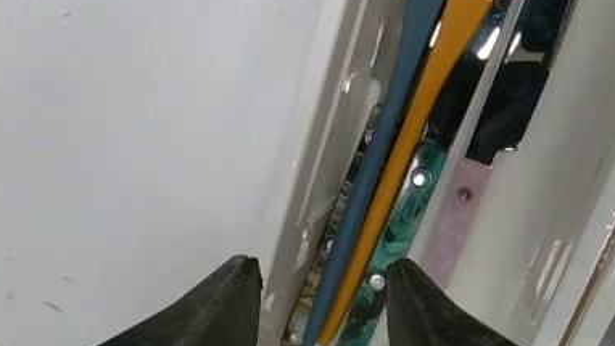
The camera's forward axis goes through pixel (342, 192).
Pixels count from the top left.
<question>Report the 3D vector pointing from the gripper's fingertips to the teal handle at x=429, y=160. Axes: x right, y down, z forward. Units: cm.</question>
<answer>(3.7, -2.8, 8.0)</answer>
